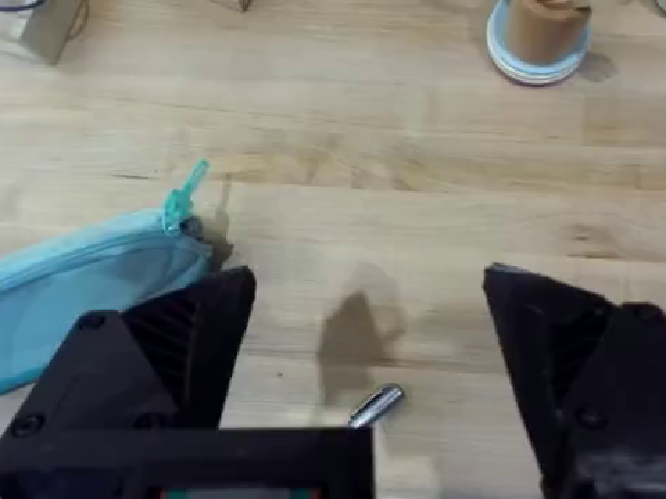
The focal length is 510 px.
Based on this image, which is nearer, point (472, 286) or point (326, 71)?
point (472, 286)

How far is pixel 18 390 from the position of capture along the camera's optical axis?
40.9 cm

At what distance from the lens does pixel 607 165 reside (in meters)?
0.384

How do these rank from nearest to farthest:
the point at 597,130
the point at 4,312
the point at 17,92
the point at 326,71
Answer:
the point at 4,312 → the point at 597,130 → the point at 326,71 → the point at 17,92

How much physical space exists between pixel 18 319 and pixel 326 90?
27.9 cm

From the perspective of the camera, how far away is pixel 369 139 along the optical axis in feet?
1.352

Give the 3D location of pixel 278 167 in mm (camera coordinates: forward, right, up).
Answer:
(417, -44, 68)

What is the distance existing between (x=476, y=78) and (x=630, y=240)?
17.7cm

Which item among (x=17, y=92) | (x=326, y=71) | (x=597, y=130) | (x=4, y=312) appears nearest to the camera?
(x=4, y=312)

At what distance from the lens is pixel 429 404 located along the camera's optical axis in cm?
36.8

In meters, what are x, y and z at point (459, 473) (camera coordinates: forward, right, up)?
(0.356, 0.090, -0.159)

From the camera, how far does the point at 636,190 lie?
14.86 inches

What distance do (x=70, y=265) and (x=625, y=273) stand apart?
0.383 meters

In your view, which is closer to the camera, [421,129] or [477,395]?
[477,395]

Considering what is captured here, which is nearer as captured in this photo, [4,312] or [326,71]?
[4,312]

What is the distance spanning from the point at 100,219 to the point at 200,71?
15.0 centimetres

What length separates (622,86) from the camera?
0.395m

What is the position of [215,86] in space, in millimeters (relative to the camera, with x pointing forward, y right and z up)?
(438, -99, 139)

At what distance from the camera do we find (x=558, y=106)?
398 mm

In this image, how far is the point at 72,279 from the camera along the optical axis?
1.085 ft

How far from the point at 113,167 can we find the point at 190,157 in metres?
0.066

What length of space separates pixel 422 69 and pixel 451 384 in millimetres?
255

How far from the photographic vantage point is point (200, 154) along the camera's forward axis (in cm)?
42.8
